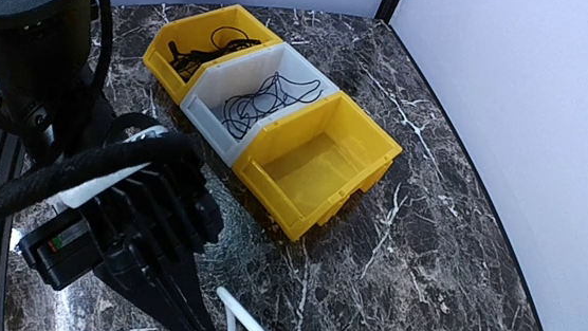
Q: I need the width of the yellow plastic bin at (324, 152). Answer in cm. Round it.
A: Maybe 12cm.
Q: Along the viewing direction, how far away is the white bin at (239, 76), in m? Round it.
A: The depth is 0.50m.
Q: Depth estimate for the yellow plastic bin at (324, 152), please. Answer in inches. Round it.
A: I'd estimate 20in.
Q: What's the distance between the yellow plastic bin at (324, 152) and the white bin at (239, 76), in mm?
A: Approximately 162mm.
